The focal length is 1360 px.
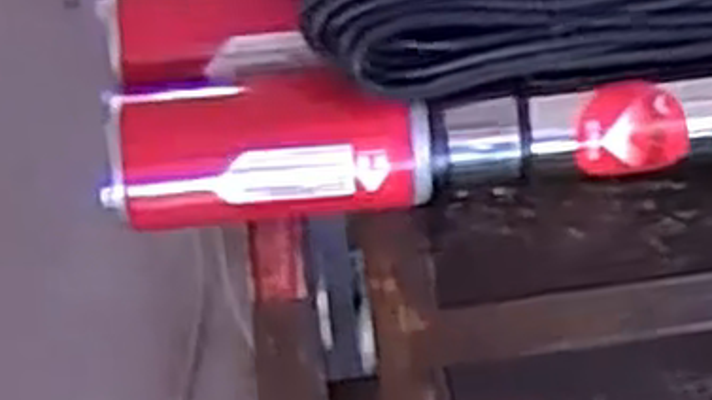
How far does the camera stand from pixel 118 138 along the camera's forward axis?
736 mm

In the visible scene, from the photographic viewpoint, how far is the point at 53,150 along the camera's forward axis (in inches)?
73.35

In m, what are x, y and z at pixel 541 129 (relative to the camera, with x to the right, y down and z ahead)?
(0.102, -0.039, 0.743)

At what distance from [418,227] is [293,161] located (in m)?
0.091

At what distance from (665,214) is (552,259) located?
2.84 inches

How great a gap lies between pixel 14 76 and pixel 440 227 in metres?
1.309

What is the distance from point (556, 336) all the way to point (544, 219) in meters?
0.069

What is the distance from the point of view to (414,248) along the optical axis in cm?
76.1

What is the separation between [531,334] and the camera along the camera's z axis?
0.743m

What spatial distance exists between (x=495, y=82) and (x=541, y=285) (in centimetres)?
12.0

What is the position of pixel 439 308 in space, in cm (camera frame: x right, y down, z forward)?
(4.6, 5.9, 74.6)

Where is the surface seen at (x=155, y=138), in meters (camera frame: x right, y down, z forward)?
(-0.105, -0.033, 0.731)

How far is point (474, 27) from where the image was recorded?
2.294ft

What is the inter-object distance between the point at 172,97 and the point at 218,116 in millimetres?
27

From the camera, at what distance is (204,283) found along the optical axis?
1.663m

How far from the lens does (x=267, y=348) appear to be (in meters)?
0.725

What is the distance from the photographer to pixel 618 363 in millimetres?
733

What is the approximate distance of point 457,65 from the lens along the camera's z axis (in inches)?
27.95
